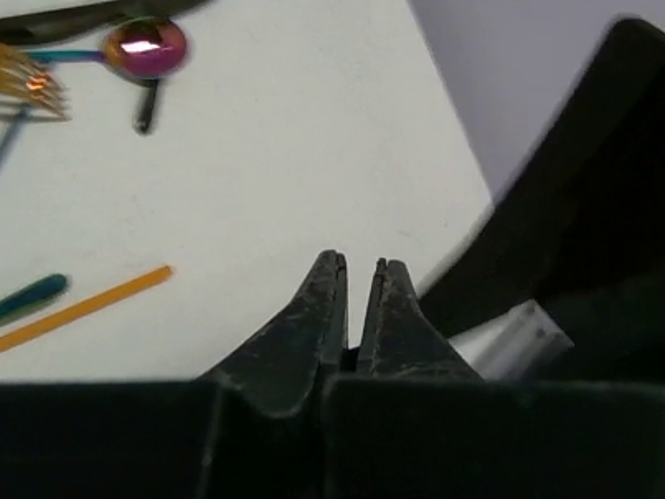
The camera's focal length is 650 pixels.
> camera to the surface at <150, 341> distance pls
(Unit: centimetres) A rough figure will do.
approx. 37 centimetres
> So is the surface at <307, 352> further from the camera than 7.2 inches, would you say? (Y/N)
N
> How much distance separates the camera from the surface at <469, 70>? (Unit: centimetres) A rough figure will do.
approx. 82 centimetres
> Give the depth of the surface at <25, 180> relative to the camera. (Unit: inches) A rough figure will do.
approx. 13 inches
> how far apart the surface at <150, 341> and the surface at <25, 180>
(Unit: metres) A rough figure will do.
approx. 0.10 metres
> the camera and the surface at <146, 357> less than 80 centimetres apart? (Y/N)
Y
